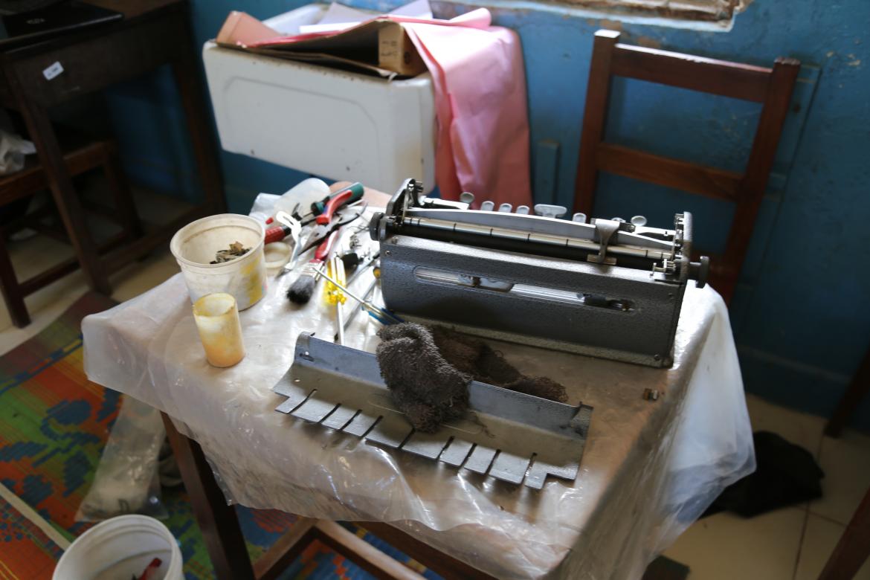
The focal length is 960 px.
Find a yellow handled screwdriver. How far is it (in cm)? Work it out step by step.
Pixel: (337, 295)
Opposite edges: (334, 256), (342, 345)
Apparent span = √((342 - 334)² + (345 - 256)²) = 89 px
Physical span ≈ 10.9 cm
Depth = focal length · physical span / apparent span = 960 · 10.9 / 89 = 117.6 cm
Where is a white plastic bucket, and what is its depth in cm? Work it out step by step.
Pixel: (225, 273)
Opposite edges: (179, 230), (265, 287)
Apparent span = √((265 - 179)² + (287 - 230)²) = 103 px
Physical span ≈ 12.6 cm
Depth = focal length · physical span / apparent span = 960 · 12.6 / 103 = 117.4 cm
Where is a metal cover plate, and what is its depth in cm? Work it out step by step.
Pixel: (463, 442)
Opposite edges: (280, 380), (580, 456)
Apparent span = √((580 - 280)² + (456 - 380)²) = 309 px
Physical span ≈ 32.1 cm
Depth = focal length · physical span / apparent span = 960 · 32.1 / 309 = 99.7 cm
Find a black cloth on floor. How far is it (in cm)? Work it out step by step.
Pixel: (772, 479)
Opposite edges: (701, 517), (812, 457)
Apparent span = √((812 - 701)² + (517 - 457)²) = 126 px
Physical span ≈ 21.7 cm
Depth = focal length · physical span / apparent span = 960 · 21.7 / 126 = 165.3 cm
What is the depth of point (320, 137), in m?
1.692
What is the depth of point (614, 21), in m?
1.643
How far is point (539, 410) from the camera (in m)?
0.987
